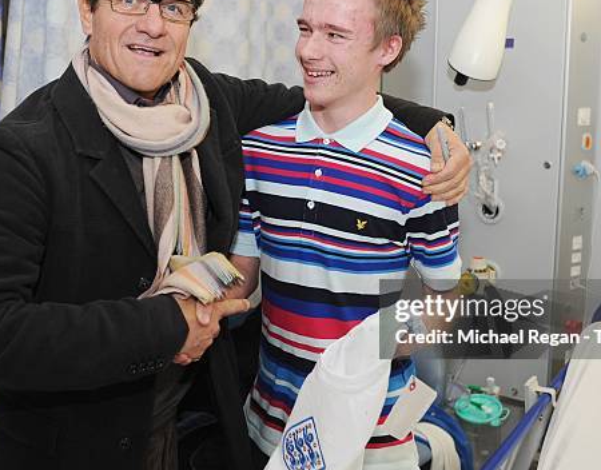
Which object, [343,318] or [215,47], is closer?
[343,318]

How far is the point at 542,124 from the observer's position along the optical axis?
2.92m

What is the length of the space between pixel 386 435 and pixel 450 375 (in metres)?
1.47

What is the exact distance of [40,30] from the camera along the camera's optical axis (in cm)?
225

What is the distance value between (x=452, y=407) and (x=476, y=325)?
371 millimetres

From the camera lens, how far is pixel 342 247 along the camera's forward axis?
1.58 metres

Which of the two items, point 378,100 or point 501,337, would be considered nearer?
point 378,100

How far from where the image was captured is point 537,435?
6.93ft

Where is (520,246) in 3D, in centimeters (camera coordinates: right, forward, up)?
(86, 303, -4)

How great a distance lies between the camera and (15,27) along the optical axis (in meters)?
2.17

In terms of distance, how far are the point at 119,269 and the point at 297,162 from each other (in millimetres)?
472

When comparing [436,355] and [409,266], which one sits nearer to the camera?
[409,266]

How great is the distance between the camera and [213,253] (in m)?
1.44

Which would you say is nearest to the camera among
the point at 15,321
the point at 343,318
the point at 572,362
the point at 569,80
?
the point at 15,321

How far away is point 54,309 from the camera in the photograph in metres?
1.21

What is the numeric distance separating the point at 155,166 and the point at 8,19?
3.50 ft

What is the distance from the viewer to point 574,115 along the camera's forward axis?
2.98 m

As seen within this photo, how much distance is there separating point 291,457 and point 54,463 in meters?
0.43

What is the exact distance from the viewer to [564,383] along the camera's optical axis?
2289 mm

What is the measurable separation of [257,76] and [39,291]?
1.80m

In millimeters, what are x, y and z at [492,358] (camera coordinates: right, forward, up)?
(770, 3125, -496)

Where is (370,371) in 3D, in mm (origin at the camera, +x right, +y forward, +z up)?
(124, 1380, -242)

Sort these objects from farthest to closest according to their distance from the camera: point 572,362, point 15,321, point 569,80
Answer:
point 569,80
point 572,362
point 15,321
